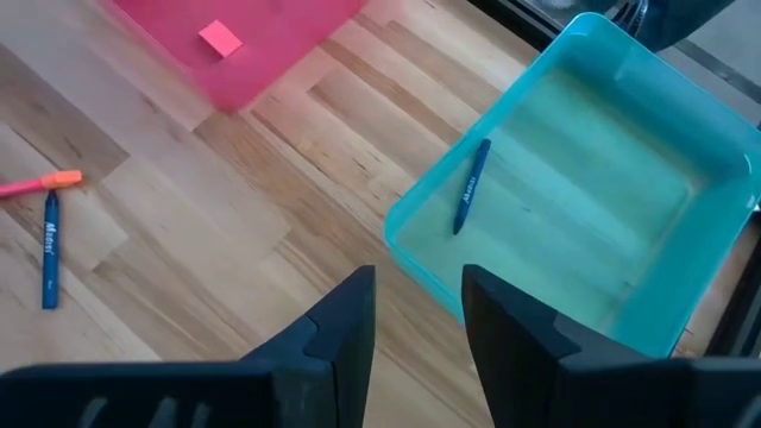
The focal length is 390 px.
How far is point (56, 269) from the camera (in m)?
0.274
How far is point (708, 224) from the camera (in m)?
0.307
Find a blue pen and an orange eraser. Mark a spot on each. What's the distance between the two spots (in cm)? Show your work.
Blue pen: at (51, 202), depth ≈ 28.5 cm
Orange eraser: at (62, 178), depth ≈ 28.9 cm
Offset across the image ≈ 1.9 cm
Depth offset = 28.9 - 28.5 = 0.4 cm
Straight-line distance = sqrt(offset across the image^2 + depth offset^2) = sqrt(1.9^2 + 0.4^2) = 1.9 cm
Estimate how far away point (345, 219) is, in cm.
30.8
